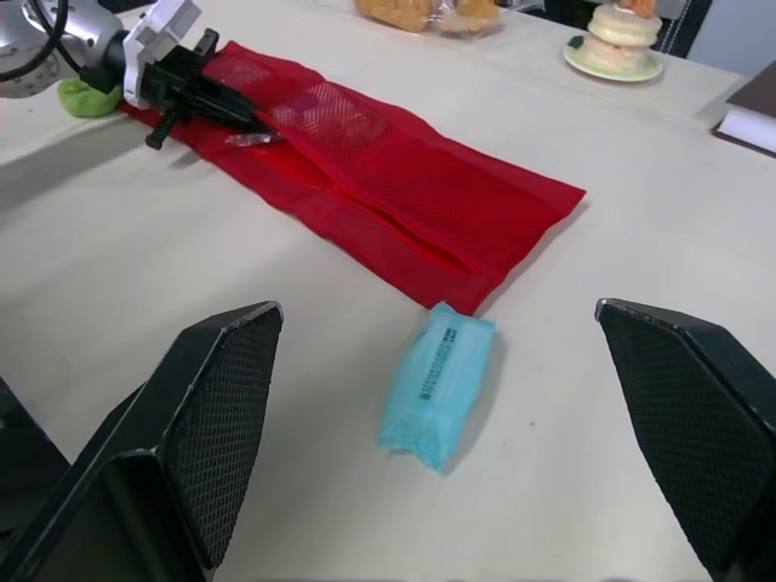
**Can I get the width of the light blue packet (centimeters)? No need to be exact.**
The real-world width of the light blue packet is close to 5 cm.

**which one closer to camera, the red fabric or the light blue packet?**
Between the red fabric and the light blue packet, the one more in the foreground is the light blue packet.

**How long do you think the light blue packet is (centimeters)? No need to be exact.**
The longest visible dimension of the light blue packet is 8 cm.

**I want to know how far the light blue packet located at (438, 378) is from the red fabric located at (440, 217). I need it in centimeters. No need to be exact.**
In the real scene, the light blue packet located at (438, 378) and the red fabric located at (440, 217) are separated by 15 cm, point to point.

